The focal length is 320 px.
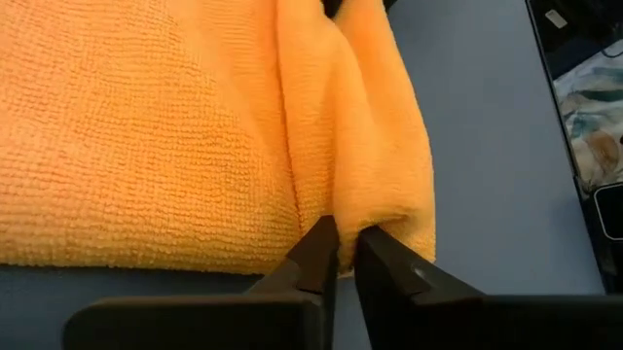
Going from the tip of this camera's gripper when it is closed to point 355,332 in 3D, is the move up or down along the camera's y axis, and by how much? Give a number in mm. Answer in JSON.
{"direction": "down", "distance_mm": 38}

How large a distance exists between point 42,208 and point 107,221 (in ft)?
0.053

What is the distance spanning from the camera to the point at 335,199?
0.332ft

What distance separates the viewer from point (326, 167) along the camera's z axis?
0.112 metres

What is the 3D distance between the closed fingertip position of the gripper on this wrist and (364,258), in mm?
26

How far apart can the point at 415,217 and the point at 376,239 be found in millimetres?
19

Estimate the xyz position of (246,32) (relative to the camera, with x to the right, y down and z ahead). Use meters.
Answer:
(-0.029, -0.062, 0.134)

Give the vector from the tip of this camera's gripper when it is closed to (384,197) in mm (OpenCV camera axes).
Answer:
(11, -13, -14)

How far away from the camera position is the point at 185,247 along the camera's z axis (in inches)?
3.86

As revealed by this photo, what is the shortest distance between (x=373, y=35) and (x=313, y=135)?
0.054 m

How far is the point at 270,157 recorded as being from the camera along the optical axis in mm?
116

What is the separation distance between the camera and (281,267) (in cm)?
7.0

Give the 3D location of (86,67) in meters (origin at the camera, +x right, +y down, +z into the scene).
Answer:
(-0.077, -0.037, 0.105)

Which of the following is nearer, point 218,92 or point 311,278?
point 311,278

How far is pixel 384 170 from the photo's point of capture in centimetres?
10.1

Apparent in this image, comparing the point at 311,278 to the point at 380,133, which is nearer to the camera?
the point at 311,278

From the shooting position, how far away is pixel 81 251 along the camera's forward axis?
0.297ft

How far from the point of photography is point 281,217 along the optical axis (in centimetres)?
11.2

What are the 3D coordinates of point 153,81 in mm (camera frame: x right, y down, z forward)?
(-57, -35, 112)

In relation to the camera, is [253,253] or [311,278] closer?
[311,278]

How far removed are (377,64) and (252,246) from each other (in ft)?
0.278

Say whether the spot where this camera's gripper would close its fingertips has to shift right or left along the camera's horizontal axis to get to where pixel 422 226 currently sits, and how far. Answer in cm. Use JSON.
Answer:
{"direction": "right", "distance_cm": 2.5}

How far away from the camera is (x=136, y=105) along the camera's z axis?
0.354 ft

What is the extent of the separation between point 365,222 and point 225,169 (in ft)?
0.171

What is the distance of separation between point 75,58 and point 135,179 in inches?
1.85
